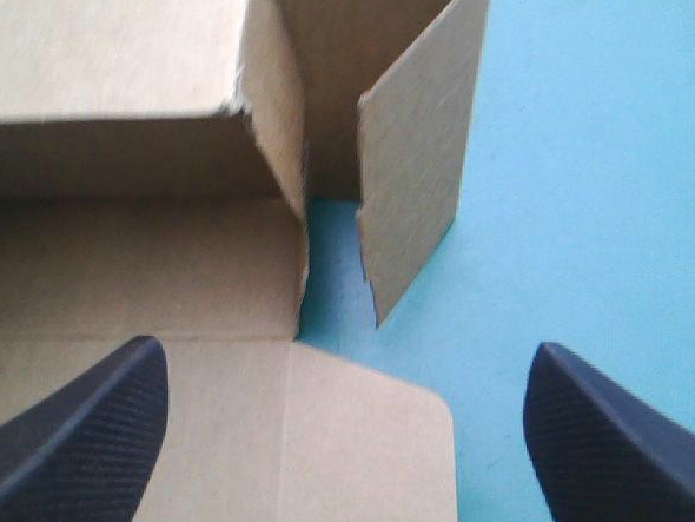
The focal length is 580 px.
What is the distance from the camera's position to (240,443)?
13.73 inches

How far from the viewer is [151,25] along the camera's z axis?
0.222 m

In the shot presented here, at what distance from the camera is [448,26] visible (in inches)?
8.18

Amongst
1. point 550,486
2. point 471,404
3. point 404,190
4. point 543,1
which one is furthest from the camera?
point 543,1

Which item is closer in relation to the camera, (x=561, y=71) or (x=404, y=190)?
(x=404, y=190)

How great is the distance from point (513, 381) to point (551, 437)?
9.84 inches

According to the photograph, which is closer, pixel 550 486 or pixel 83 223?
pixel 550 486

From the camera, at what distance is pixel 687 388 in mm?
341

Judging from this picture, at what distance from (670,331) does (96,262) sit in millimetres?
366

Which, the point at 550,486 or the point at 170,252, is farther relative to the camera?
the point at 170,252

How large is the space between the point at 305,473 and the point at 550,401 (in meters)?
0.257

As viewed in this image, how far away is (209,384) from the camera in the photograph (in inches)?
14.24

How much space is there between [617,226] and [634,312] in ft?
0.183

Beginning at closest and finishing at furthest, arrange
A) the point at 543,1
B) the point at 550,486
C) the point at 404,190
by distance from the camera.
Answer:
the point at 550,486 → the point at 404,190 → the point at 543,1

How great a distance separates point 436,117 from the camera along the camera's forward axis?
246 millimetres

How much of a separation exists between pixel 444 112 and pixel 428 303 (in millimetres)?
148

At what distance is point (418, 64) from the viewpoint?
0.203 m

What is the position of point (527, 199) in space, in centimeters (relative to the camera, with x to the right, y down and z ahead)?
(11.9, -4.1, 38.6)

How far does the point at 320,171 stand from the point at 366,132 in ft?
0.586

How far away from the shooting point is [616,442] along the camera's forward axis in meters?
0.089

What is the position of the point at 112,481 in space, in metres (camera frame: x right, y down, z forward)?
(-0.039, 0.036, 0.099)

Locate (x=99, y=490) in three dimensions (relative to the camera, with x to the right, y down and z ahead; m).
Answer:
(-0.039, 0.036, 0.094)

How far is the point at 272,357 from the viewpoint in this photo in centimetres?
36.5
